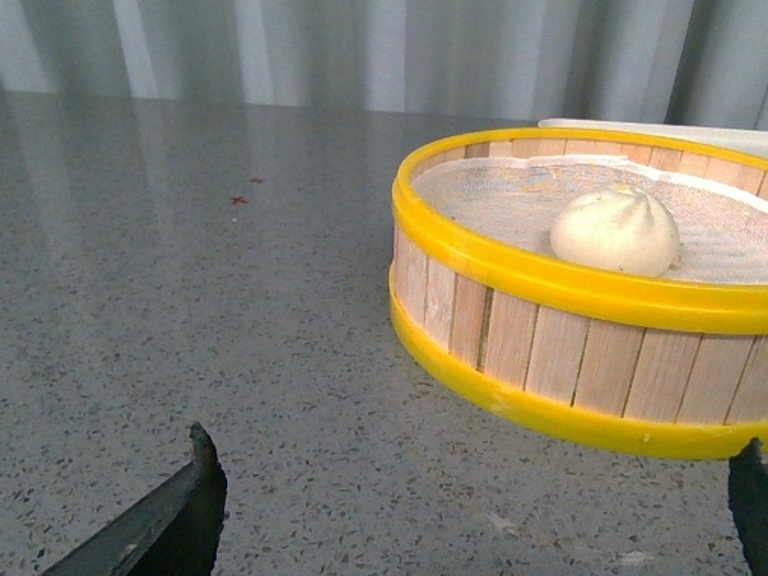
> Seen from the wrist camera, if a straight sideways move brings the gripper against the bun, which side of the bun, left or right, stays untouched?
Right
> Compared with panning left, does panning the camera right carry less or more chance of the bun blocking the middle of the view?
More
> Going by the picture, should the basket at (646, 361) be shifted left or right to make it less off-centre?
Left
